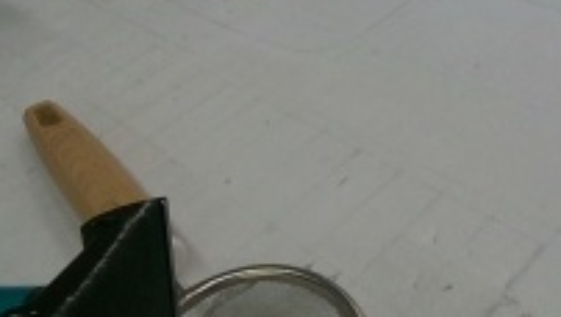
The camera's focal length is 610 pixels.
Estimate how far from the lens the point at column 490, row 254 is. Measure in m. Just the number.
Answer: 0.183
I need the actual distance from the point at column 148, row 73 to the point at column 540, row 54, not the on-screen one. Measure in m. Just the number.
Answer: 0.180
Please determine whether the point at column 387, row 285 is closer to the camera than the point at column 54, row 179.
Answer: Yes.
